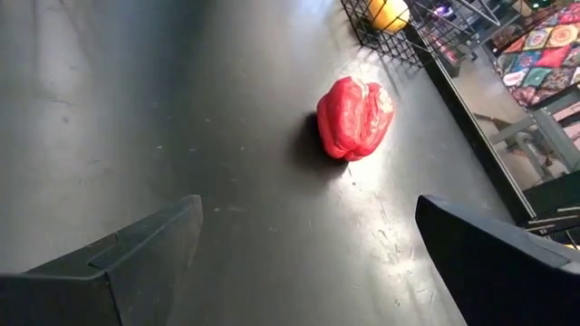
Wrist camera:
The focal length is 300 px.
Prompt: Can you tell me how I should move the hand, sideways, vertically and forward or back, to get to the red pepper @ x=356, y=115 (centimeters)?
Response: Right 5.1 cm, up 0.3 cm, forward 17.0 cm.

